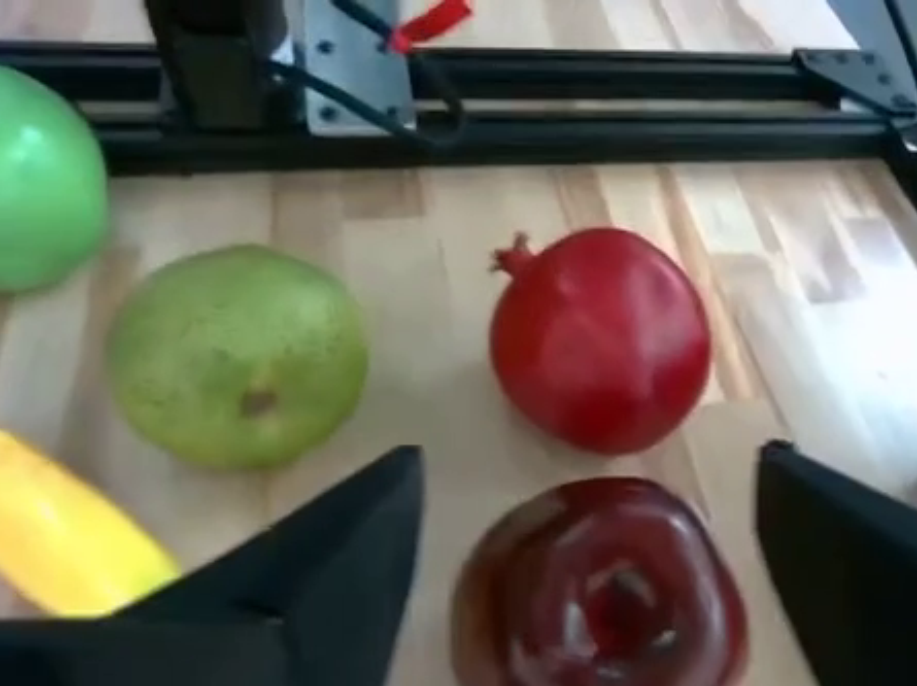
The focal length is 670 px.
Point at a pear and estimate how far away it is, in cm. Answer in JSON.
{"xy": [235, 343], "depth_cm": 19.7}
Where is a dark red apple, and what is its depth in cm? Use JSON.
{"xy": [596, 598], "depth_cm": 15.2}
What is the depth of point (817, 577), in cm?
8.5
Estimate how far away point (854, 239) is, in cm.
36.0
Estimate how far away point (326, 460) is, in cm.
25.0
